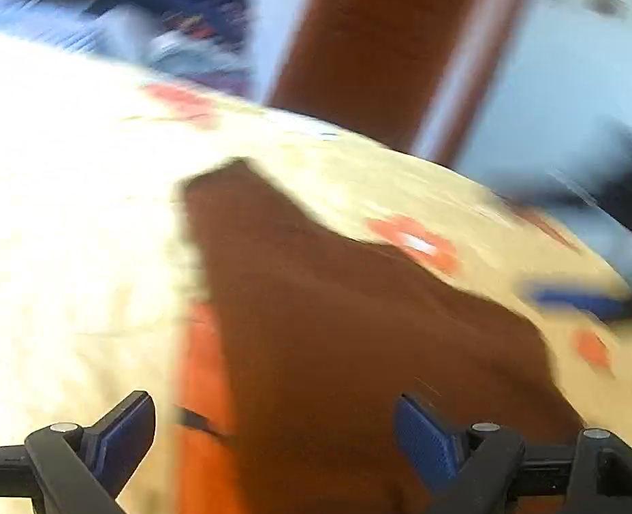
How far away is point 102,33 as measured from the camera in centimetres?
86.1

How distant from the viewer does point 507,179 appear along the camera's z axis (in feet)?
4.657

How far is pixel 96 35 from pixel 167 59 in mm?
1113

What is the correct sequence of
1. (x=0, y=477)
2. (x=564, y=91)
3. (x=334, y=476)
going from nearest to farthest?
(x=0, y=477), (x=334, y=476), (x=564, y=91)

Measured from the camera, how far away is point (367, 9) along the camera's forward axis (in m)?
2.379

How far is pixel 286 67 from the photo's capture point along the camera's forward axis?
244.1 cm

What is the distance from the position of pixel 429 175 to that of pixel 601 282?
280 millimetres

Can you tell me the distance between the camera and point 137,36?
1.755 meters

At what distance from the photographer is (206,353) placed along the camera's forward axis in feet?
0.725

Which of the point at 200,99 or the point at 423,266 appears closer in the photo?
the point at 423,266

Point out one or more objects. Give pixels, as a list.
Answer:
- small brown garment [352, 329]

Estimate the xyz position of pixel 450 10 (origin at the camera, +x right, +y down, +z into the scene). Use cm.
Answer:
(74.6, -133.7, 247.9)

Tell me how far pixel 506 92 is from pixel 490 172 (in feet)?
0.886

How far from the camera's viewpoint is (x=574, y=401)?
1.024ft

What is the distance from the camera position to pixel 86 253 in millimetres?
246

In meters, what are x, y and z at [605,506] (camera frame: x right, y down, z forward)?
(0.045, 0.037, 0.062)

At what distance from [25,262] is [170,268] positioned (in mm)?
79

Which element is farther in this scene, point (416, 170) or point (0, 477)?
point (416, 170)
